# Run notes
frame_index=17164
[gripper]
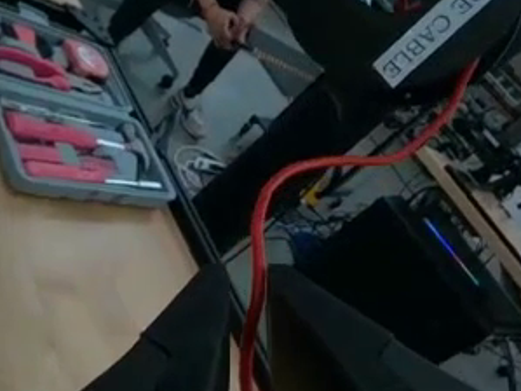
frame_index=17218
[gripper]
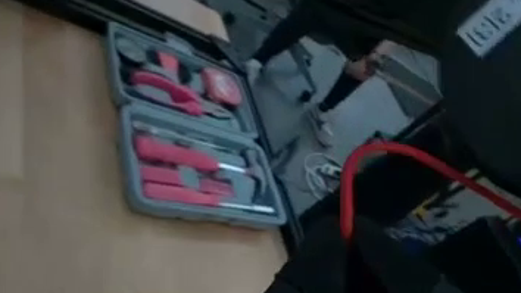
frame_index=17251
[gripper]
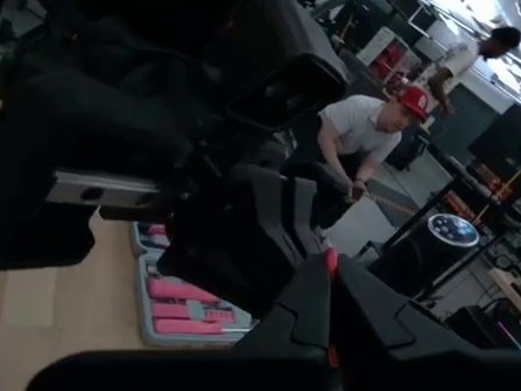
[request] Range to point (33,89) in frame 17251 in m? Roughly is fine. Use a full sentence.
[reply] In camera coordinates, point (33,89) in frame 17251 has a depth of 0.11 metres.
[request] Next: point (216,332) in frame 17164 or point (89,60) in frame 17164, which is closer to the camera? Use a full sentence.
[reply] From the camera's viewpoint, the closer of point (216,332) in frame 17164 and point (89,60) in frame 17164 is point (216,332) in frame 17164.
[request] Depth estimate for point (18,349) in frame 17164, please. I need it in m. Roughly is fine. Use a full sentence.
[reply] Point (18,349) in frame 17164 appears at a camera distance of 0.38 metres.
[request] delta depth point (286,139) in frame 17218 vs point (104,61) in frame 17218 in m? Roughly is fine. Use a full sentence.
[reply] Seen from the camera, point (286,139) in frame 17218 lies further off than point (104,61) in frame 17218 by about 1.81 metres.
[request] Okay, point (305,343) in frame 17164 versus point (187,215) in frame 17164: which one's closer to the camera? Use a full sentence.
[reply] Checking point (305,343) in frame 17164 against point (187,215) in frame 17164, the one with less depth is point (305,343) in frame 17164.
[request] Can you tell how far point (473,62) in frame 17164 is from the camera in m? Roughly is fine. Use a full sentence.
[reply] From where the picture was taken, point (473,62) in frame 17164 is about 0.16 metres away.
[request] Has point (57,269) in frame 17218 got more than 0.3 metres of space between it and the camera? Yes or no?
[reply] yes
